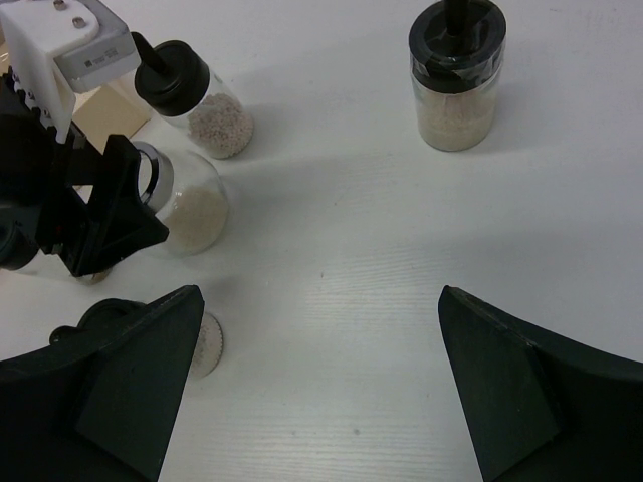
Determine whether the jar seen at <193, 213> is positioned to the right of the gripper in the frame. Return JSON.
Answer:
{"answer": false}
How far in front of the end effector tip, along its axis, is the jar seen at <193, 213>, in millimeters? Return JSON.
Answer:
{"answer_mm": 164}
